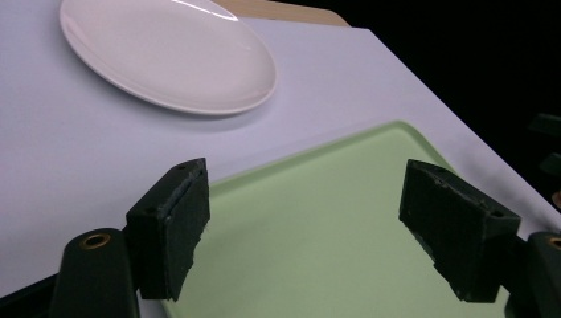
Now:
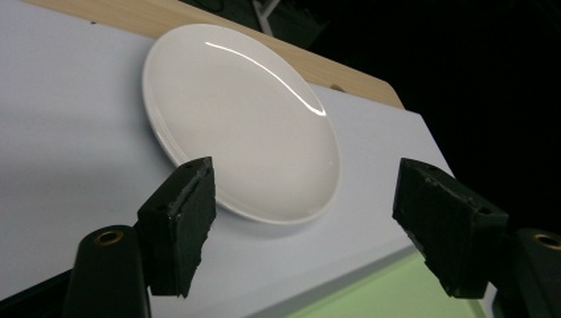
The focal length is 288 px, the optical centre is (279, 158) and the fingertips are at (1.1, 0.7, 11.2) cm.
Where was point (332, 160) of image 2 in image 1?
[266, 63]
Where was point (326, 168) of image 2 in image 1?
[260, 69]
